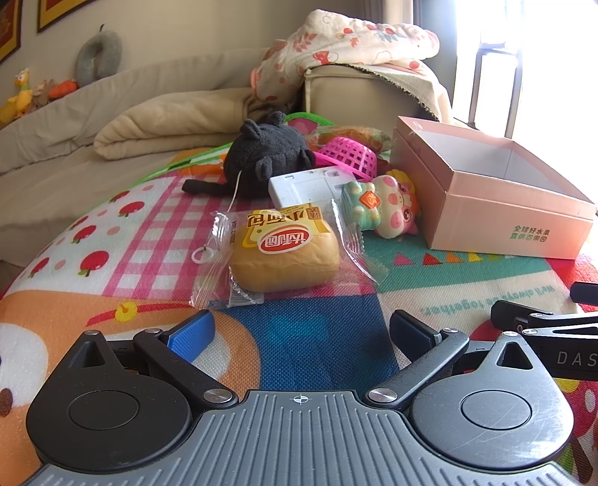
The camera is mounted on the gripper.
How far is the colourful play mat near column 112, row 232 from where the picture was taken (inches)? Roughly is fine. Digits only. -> 9
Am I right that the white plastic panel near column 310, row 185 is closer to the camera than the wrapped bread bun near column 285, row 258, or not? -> no
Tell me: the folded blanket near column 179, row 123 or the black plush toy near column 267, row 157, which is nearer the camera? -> black plush toy
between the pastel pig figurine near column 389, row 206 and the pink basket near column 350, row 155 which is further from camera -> pink basket
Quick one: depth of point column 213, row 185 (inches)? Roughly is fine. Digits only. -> 11
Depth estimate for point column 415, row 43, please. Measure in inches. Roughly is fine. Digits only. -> 16
